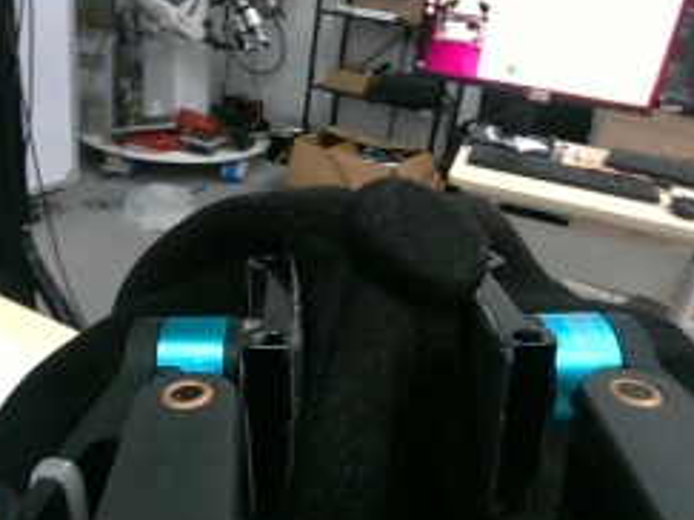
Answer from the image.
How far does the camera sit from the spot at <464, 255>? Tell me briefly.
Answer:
I'd estimate 0.10 m.
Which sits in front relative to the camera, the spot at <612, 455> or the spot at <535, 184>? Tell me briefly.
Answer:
That's the spot at <612, 455>.
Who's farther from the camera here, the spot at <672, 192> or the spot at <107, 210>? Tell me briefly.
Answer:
My answer is the spot at <107, 210>.
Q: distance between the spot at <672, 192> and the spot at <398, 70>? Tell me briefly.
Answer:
That's roughly 1.91 m.
